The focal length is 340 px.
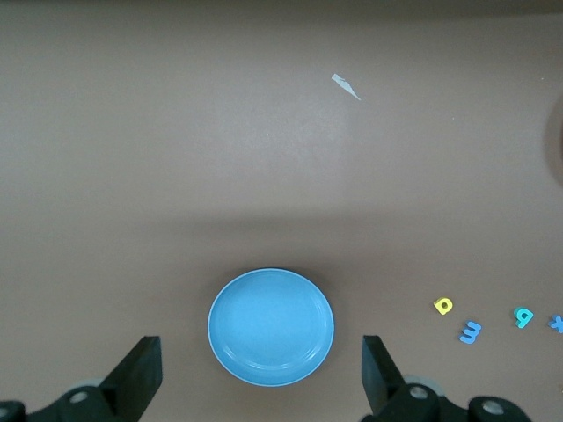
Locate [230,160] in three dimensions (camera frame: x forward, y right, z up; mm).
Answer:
(523, -82, 84)

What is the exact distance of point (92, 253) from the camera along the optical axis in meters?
0.542

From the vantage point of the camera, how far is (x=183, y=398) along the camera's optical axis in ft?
1.886

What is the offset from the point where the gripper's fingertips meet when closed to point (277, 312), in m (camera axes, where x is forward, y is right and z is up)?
(0.386, 0.000, -0.095)

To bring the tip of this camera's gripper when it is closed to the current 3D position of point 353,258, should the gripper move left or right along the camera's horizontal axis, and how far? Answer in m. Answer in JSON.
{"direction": "right", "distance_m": 0.120}

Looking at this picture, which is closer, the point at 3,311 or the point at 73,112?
the point at 73,112

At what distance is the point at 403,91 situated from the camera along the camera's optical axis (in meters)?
0.511

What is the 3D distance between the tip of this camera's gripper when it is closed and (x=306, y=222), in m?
0.378

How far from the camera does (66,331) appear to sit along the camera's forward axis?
0.559m

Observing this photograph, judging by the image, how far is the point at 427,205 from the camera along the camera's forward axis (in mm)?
533

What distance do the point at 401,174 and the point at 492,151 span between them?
14.4 cm

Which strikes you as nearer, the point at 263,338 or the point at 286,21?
the point at 286,21

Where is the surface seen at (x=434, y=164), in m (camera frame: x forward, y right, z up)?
(0.525, 0.232, 0.077)

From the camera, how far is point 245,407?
0.577 meters

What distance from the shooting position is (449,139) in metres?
0.520

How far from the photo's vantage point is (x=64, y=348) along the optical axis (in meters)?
0.563

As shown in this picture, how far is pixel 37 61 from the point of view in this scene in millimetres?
503

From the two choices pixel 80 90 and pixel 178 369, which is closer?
pixel 80 90

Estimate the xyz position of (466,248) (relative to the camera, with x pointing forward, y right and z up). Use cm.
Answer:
(54.1, 29.2, -5.4)

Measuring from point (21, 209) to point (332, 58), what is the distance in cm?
53.7

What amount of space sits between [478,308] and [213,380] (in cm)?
45.5

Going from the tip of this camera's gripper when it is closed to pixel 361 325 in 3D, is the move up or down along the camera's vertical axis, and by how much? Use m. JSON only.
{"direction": "down", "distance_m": 0.120}

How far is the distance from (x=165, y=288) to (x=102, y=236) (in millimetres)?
129

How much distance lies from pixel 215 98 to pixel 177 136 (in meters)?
0.081

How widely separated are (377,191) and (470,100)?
0.194 metres
